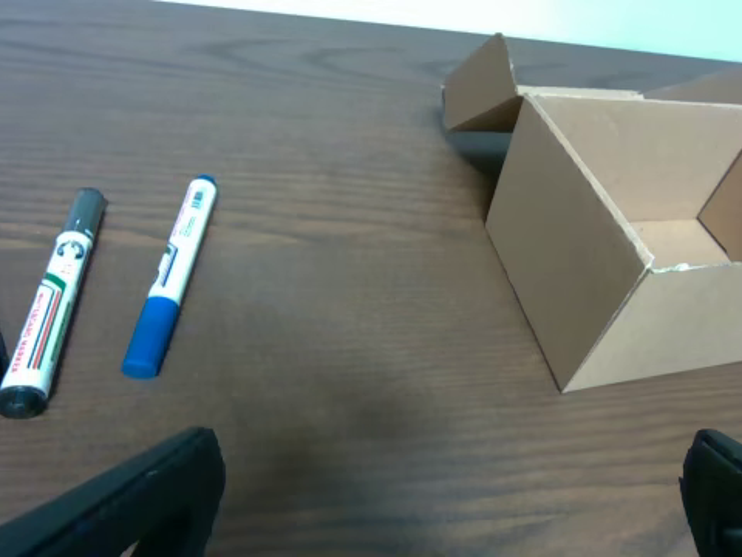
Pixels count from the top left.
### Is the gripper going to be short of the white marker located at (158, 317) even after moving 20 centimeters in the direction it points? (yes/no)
no

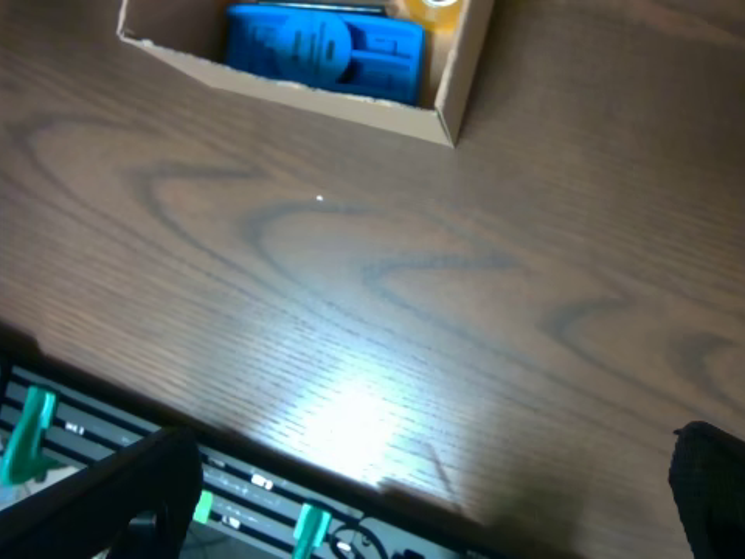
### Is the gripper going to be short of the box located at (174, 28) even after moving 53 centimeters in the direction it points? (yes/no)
no

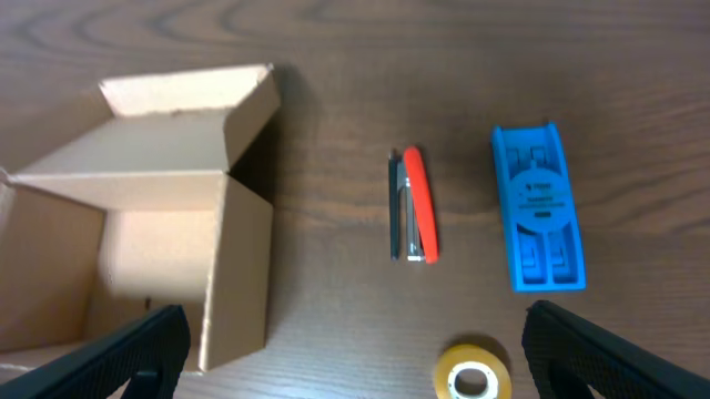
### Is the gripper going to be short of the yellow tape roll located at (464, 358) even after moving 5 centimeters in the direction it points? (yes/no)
yes

